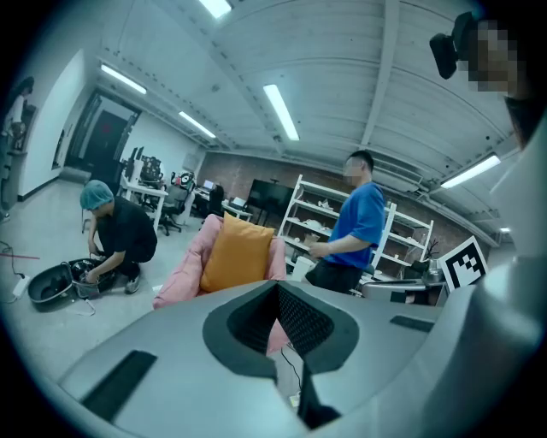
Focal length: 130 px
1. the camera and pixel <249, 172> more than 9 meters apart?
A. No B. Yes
A.
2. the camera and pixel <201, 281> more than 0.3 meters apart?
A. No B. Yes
B.
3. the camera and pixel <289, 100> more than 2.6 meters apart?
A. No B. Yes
A.
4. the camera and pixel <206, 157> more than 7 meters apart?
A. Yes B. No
B.
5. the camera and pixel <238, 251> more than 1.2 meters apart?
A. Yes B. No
B.
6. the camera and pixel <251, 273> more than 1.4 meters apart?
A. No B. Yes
A.
